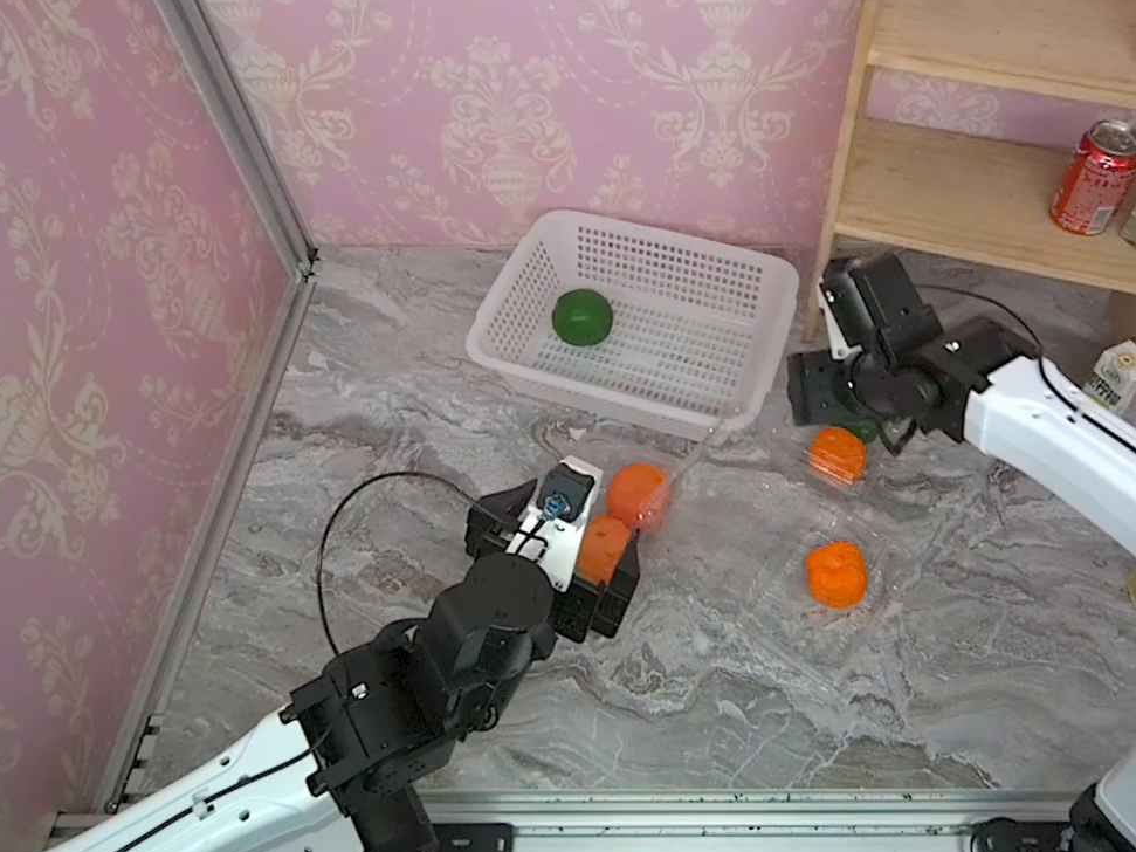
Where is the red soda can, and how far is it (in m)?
(1093, 184), 0.885 m
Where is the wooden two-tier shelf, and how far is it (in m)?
(1072, 43), 0.802 m
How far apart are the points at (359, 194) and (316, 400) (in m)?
0.30
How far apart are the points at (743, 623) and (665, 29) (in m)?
0.66
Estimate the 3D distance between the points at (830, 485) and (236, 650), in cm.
63.8
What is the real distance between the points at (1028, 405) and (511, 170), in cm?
79.0
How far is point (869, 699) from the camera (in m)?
0.85
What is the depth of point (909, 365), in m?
0.61
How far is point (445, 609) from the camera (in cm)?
52.2
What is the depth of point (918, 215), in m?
0.97
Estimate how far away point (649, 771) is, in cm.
80.9
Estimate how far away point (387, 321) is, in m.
1.15
